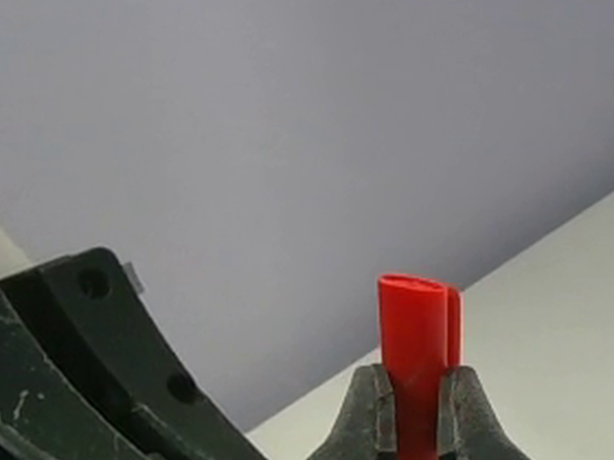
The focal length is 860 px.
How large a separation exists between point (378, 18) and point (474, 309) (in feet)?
0.854

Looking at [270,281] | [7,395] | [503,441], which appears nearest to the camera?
[503,441]

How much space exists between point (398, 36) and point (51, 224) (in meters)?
0.322

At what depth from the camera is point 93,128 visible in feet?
2.288

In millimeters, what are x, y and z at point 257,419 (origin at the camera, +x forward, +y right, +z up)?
(791, -44, -174)

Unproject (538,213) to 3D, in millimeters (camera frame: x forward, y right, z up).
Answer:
(818, 224, 16)

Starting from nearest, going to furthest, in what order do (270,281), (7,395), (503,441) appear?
(503,441) < (7,395) < (270,281)

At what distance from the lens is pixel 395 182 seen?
30.47 inches

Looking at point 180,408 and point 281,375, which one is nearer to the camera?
point 180,408

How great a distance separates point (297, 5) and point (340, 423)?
25.06 inches

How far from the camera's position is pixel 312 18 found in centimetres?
72.1

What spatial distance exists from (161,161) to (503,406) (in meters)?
0.333

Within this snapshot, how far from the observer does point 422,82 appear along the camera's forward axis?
75.9 centimetres

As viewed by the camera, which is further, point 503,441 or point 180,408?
point 180,408

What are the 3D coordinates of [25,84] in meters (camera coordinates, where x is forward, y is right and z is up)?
(0.677, -0.205, 0.106)

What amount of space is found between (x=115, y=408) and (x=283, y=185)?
56.0 centimetres

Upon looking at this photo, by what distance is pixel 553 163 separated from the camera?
81.2 centimetres

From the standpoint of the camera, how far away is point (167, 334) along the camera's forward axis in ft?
2.463

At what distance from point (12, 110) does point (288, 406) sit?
0.323m

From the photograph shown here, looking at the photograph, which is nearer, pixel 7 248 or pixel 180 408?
pixel 180 408

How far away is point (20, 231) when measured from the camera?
702 mm

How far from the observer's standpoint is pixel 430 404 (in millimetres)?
126

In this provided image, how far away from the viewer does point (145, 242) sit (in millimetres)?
729
